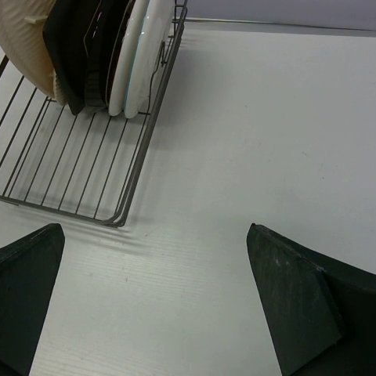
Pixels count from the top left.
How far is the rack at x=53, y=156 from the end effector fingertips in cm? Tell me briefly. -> Roughly 41.8 cm.
